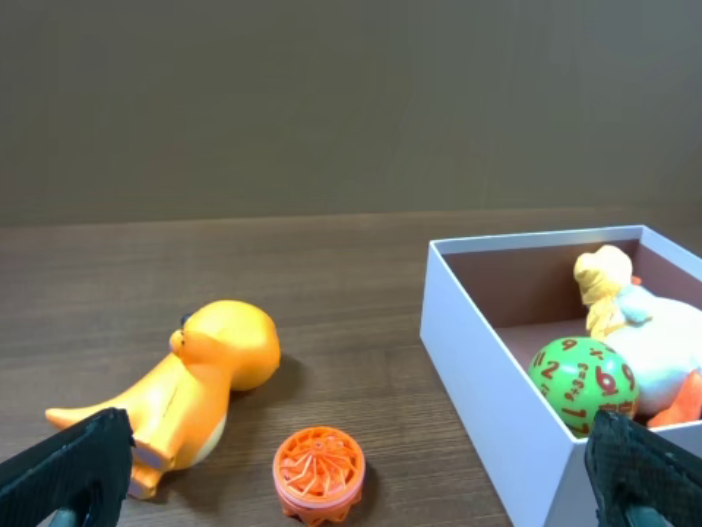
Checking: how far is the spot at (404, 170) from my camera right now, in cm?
62.1 centimetres or so.
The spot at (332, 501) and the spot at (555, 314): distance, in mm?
Somewhere around 267 millimetres.
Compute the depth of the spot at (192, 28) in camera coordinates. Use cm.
Somewhere near 51.2 centimetres.
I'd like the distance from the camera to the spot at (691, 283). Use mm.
Roughly 341 millimetres.
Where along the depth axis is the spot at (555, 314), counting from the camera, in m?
The depth is 0.418 metres.
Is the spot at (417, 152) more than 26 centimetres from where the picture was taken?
yep
